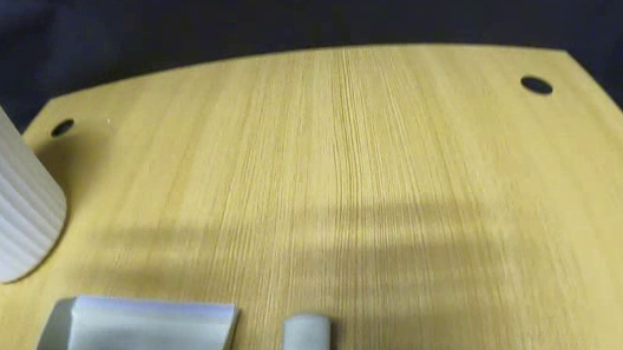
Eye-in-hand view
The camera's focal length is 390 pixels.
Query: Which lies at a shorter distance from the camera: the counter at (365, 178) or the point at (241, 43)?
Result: the counter at (365, 178)
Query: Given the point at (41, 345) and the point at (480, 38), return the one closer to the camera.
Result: the point at (41, 345)
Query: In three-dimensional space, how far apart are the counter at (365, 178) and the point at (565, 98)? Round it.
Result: about 0.34 m
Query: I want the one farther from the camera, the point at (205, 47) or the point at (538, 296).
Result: the point at (205, 47)
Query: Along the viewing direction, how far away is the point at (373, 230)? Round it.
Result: about 0.33 m
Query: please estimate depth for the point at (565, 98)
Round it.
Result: about 0.44 m
